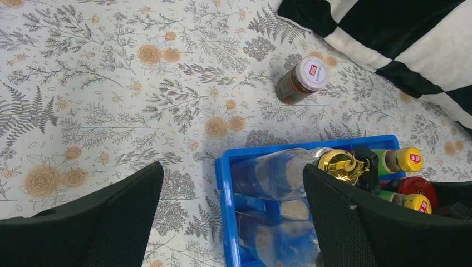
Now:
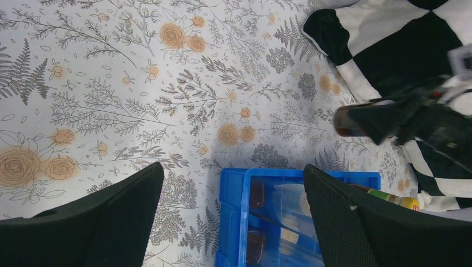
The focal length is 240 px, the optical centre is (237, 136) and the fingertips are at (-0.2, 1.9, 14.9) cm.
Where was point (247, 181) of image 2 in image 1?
[226, 162]
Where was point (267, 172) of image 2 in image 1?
[247, 151]
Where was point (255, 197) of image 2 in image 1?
[240, 177]
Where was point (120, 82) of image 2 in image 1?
[111, 101]
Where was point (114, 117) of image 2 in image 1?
[110, 130]
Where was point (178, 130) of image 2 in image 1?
[167, 131]
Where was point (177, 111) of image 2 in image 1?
[164, 115]
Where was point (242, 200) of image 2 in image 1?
[224, 181]
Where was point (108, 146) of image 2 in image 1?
[109, 154]
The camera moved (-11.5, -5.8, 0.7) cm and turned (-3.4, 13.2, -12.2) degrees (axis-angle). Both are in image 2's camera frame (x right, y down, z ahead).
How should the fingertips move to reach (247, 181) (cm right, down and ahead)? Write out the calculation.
Same point in image 1: (226, 162)
Lens distortion: small
Corrected for the turn = (226, 162) rotated by (3.4, -13.2, 12.2) degrees = (166, 139)
Shift in x = 166 - 247 = -81 px
Pixels from centre = 166 - 237 = -71 px
Depth = (focal length * move right - pixels from centre * move ahead) / shift = (240 * (-11.5) - (-71) * 0.7) / (-81) = (-2760 - (-49.7)) / (-81) = -2710.3 / (-81) = 33.5 cm
Right of the camera = (x - centre x) * depth / focal length = (247 - 237) * 33.5 / 240 = 1.4 cm
Down from the camera = (y - centre y) * depth / focal length = (181 - 136) * 33.5 / 240 = 6.3 cm
Offset = (right, down, depth) - fingertips = (1.4, 6.3, 33.5) - (-0.2, 1.9, 14.9) = (1.6, 4.4, 18.6) cm
Between the fingers? no
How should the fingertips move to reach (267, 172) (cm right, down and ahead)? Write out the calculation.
Same point in image 1: (247, 151)
Lens distortion: small
Corrected for the turn = (247, 151) rotated by (3.4, -13.2, 12.2) degrees = (190, 133)
Shift in x = 190 - 267 = -77 px
Pixels from centre = 190 - 237 = -47 px
Depth = (focal length * move right - pixels from centre * move ahead) / shift = (240 * (-11.5) - (-47) * 0.7) / (-77) = (-2760 - (-32.9)) / (-77) = -2727.1 / (-77) = 35.4 cm
Right of the camera = (x - centre x) * depth / focal length = (267 - 237) * 35.4 / 240 = 4.4 cm
Down from the camera = (y - centre y) * depth / focal length = (172 - 136) * 35.4 / 240 = 5.3 cm
Offset = (right, down, depth) - fingertips = (4.4, 5.3, 35.4) - (-0.2, 1.9, 14.9) = (4.6, 3.4, 20.5) cm
Between the fingers? no
